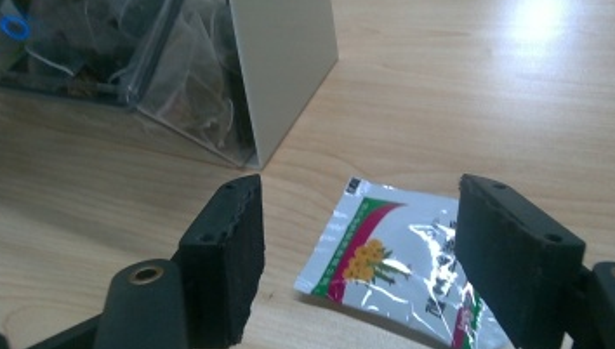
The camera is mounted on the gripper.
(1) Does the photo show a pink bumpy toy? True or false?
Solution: False
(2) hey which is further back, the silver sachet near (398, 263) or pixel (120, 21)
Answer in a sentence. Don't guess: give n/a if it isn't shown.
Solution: Comparing the silver sachet near (398, 263) with pixel (120, 21), the object at greater depth is pixel (120, 21).
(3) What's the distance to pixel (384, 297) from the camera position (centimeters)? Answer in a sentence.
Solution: Pixel (384, 297) lies at roughly 15.0 centimeters from the camera.
